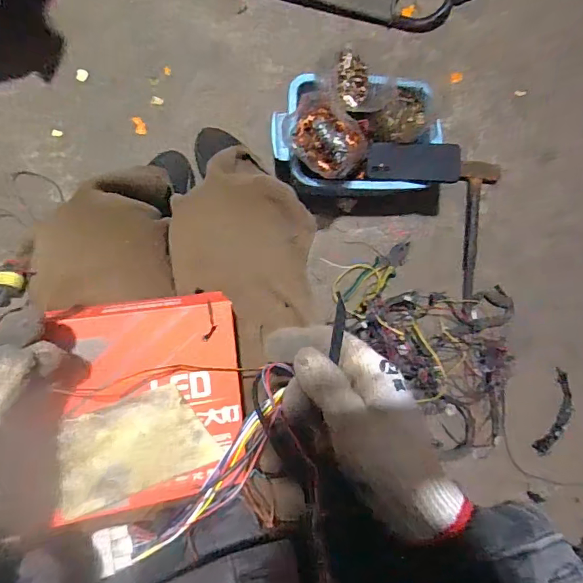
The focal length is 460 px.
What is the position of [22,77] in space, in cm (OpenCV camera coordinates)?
(-48.8, -38.9, 84.0)

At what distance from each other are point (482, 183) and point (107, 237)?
768 millimetres

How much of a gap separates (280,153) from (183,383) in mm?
536

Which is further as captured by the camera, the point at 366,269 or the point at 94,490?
the point at 366,269

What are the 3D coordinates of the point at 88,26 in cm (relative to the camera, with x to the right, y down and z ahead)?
(-37.6, -49.2, 85.3)

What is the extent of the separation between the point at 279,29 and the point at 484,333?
2.401 ft

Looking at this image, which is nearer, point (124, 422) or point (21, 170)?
point (124, 422)

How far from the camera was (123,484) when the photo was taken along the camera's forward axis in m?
0.356

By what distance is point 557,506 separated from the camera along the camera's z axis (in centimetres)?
103.4

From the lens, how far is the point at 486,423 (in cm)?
94.0

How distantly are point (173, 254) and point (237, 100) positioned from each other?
0.550m

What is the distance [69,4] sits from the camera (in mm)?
843

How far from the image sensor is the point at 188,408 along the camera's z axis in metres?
0.358

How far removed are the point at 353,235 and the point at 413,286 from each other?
16.0cm

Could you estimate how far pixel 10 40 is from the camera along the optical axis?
2.683ft

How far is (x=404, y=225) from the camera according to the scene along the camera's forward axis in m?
0.917

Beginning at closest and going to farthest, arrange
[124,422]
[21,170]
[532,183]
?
[124,422], [21,170], [532,183]

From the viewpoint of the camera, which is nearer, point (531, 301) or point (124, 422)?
point (124, 422)

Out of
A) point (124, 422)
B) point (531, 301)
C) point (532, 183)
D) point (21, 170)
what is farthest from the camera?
point (531, 301)

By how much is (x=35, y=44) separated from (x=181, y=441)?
2.714ft

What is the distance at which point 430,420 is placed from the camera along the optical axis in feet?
3.038

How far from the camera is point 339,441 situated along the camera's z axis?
28.6 centimetres

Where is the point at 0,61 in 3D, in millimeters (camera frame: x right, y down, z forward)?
(-518, -410, 825)
